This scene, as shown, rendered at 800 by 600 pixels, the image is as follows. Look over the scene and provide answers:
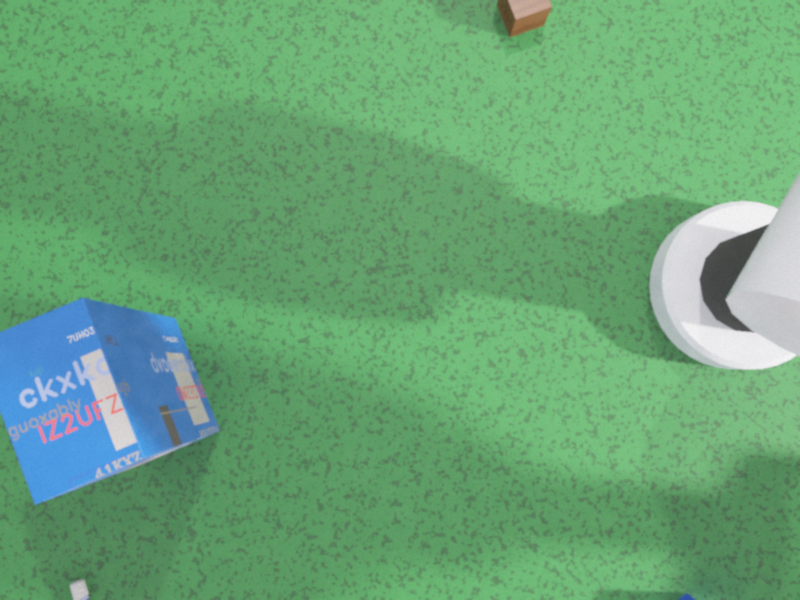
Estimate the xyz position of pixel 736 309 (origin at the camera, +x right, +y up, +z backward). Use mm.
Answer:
(210, -6, -442)

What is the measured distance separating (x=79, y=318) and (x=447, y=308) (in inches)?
10.97

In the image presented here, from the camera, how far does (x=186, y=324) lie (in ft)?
1.868

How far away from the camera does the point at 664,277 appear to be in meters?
0.543

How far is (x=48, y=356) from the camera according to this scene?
0.397 metres

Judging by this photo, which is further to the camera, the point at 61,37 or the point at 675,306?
the point at 61,37

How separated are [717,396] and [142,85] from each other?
0.533m

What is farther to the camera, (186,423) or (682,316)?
(682,316)

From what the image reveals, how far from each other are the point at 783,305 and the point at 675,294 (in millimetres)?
145

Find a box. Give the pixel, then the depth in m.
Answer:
[97,394], 0.395 m

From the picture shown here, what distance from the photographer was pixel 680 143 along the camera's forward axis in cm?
58.6

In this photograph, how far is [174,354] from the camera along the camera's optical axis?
0.526 m

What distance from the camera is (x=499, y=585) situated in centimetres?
55.1

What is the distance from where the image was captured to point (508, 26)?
587 mm

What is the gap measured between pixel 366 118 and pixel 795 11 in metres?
0.373

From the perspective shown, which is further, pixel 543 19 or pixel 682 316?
pixel 543 19

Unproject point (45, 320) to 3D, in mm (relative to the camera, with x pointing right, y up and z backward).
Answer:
(-200, -12, -399)

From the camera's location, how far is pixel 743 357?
53.4 centimetres
